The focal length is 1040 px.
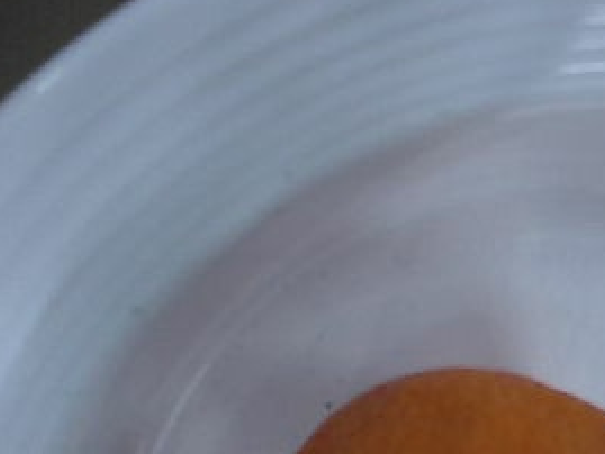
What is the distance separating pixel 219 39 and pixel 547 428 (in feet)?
0.207

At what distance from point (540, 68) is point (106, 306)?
0.211 ft

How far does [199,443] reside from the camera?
171 millimetres

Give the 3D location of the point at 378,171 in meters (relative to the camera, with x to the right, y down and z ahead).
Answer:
(0.011, -0.008, 0.145)

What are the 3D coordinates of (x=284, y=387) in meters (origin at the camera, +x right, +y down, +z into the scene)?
(-0.003, 0.026, 0.170)

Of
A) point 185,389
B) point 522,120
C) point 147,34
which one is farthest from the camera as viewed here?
point 185,389

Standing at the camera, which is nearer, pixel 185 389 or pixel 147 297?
pixel 147 297

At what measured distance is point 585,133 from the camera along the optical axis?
0.145 meters

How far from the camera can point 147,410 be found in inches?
6.25

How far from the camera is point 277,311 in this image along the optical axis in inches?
6.43

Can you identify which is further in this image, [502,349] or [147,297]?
[502,349]

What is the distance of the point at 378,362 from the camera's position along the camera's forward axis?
17.0cm

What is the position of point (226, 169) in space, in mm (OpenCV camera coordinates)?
(-9, -7, 133)

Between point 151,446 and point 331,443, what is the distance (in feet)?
0.111

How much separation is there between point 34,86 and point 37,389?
0.043 m

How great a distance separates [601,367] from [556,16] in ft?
0.226

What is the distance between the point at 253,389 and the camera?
169 millimetres

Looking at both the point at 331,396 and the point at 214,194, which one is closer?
the point at 214,194

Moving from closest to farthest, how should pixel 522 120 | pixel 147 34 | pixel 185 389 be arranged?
pixel 147 34
pixel 522 120
pixel 185 389

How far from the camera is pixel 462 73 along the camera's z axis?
0.132 metres

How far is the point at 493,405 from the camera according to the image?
135 millimetres

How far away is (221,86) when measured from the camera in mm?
126

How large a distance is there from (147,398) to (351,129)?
0.054 metres
